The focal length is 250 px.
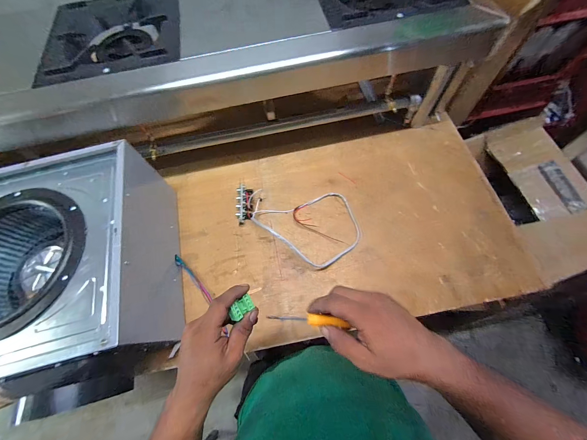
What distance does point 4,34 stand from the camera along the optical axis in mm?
662

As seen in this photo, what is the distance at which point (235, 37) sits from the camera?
1.763 ft

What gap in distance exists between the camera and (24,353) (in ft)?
1.25

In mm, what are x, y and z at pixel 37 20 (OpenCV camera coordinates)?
(-717, -558, 691)

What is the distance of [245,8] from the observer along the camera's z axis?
1.829ft

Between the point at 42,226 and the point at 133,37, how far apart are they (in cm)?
48.8

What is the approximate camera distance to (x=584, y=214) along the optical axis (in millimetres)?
859

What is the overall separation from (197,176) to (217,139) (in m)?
0.12

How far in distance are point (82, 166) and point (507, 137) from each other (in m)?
1.34

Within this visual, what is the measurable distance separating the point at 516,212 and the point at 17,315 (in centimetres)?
147.1

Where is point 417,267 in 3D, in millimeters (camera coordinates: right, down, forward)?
(303, 116, 601)

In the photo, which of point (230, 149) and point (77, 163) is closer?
point (77, 163)

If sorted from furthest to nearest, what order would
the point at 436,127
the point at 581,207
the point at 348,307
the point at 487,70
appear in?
the point at 581,207
the point at 436,127
the point at 487,70
the point at 348,307

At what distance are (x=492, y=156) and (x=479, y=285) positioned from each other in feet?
2.25

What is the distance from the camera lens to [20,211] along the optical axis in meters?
0.53

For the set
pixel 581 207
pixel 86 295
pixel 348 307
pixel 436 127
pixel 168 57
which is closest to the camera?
pixel 348 307

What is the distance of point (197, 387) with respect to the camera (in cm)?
27.9

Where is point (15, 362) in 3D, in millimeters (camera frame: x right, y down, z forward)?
(-424, 218, 377)

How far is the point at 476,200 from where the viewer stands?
2.147ft

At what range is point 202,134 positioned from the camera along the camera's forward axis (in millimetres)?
687

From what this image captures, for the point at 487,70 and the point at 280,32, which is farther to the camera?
the point at 487,70

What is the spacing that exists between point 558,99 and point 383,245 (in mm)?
1396

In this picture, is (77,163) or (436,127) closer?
(77,163)
